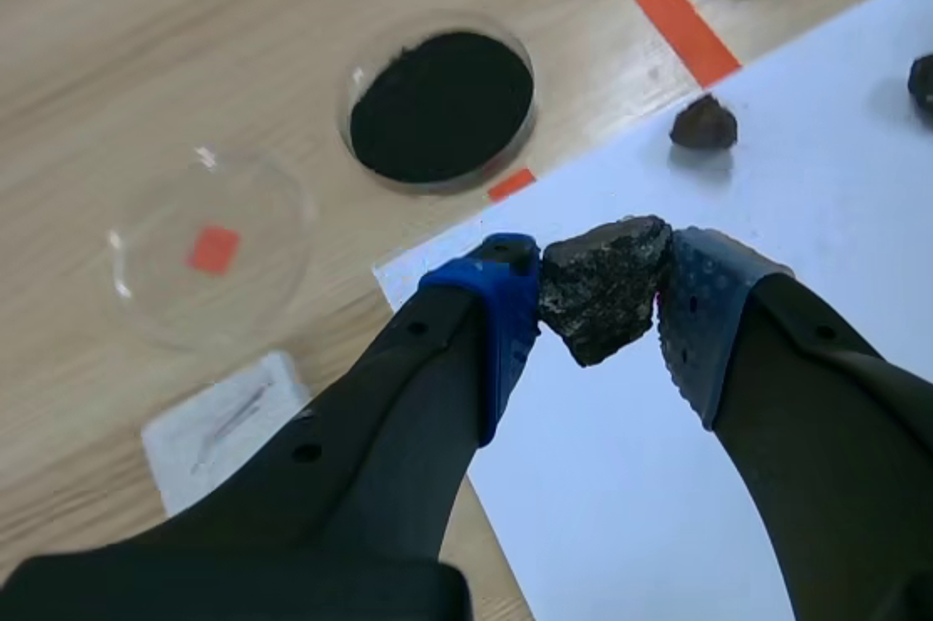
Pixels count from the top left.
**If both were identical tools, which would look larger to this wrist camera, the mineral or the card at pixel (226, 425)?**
The mineral

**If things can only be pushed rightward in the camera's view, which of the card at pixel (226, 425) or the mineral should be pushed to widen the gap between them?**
The mineral

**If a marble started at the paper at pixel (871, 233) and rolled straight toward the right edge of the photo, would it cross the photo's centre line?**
No

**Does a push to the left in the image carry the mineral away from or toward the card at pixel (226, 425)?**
Toward

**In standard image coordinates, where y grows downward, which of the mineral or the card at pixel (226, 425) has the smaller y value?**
The mineral

